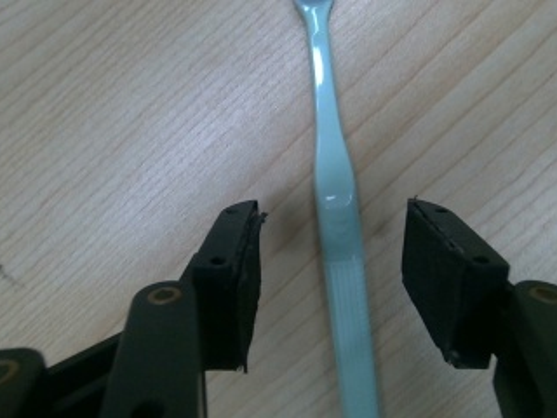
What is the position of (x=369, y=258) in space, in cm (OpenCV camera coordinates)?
(3.0, 1.6, 12.3)

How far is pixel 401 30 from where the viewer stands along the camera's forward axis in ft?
0.361

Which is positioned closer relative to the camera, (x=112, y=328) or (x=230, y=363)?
(x=230, y=363)

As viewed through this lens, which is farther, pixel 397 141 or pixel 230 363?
pixel 397 141

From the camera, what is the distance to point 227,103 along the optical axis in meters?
0.117

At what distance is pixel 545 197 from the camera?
11.5cm

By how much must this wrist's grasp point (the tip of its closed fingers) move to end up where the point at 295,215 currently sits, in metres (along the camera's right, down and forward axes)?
(-0.009, -0.006, 0.009)

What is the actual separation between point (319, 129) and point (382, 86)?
2.3 centimetres

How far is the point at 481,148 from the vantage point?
114 mm

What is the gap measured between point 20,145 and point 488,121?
0.148 meters

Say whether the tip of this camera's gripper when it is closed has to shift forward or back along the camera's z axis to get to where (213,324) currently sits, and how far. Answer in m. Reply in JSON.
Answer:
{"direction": "back", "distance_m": 0.040}

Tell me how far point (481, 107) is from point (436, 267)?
0.062 metres

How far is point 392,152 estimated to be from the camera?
0.381 ft

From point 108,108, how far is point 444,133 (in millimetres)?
105

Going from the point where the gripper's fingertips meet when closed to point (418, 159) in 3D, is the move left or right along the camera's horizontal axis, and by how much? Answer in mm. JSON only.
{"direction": "right", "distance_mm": 29}

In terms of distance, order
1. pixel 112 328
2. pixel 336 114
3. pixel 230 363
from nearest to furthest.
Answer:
pixel 230 363, pixel 336 114, pixel 112 328

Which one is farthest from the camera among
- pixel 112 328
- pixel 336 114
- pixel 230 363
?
pixel 112 328

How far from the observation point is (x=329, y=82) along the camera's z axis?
0.111m

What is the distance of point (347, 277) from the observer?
11.8cm

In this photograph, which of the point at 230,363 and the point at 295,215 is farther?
the point at 295,215

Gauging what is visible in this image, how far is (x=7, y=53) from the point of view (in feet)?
0.394

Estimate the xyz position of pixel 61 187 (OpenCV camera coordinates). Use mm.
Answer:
(-71, -7, 126)

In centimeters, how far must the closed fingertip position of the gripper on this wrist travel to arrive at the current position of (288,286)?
2.5

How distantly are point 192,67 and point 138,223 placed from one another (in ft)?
0.174

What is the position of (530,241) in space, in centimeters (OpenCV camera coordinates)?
(8.1, 1.0, 11.8)

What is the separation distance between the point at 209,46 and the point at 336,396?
123 millimetres

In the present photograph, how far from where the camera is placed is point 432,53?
110 mm
